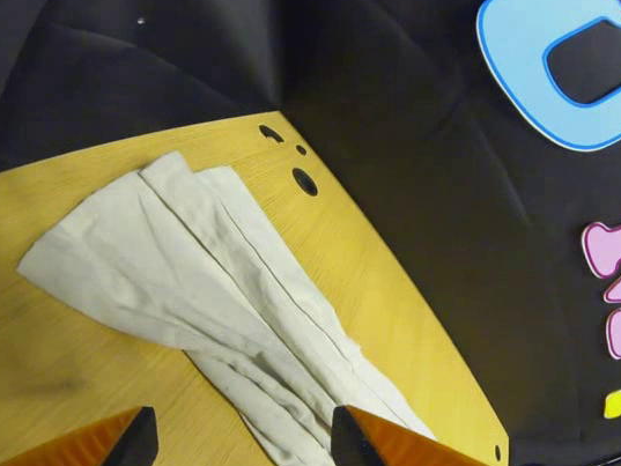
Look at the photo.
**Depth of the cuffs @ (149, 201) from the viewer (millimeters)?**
~262 millimeters

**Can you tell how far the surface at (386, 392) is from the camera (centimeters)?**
~39.2 centimeters

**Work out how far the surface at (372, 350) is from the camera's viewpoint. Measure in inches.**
~17.5 inches

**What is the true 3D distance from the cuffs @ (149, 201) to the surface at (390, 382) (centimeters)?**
~35.5 centimeters

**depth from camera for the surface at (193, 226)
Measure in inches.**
~11.3 inches

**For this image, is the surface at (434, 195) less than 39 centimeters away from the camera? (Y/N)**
N

